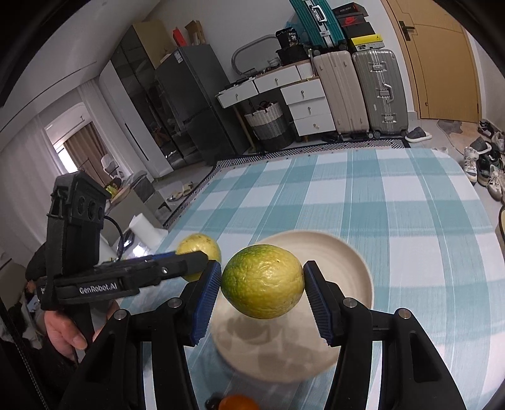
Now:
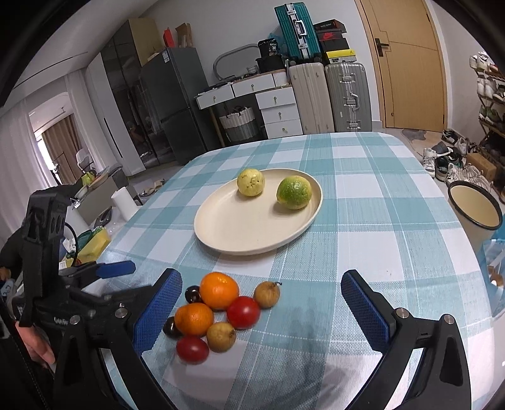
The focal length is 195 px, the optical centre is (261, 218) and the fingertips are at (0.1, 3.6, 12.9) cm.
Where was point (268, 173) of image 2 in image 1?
[304, 236]
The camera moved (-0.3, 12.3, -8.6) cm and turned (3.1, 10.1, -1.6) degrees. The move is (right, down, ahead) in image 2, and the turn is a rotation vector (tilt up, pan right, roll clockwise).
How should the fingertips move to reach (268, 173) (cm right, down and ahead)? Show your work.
Same point in image 1: (304, 236)
Lens distortion: small
With the camera's turn undone = (304, 236) rotated by (-3.1, -10.1, 1.6) degrees = (268, 247)
Disparity in y = 247 − 173 = 74 px
Pixels from centre = 247 − 218 = 29 px
Depth = (focal length × move down − pixels from centre × move ahead) / disparity = (195 × 12.3 − 29 × (-8.6)) / 74 = (2398.5 − (-249.4)) / 74 = 2647.9 / 74 = 35.8 cm
Right of the camera ≈ 1.3 cm
Down from the camera ≈ -8.5 cm
Offset = (right, down, depth) − fingertips = (1.3, -8.5, 35.8) − (0.1, 3.6, 12.9) = (1.2, -12.1, 22.9) cm
Between the fingers? no
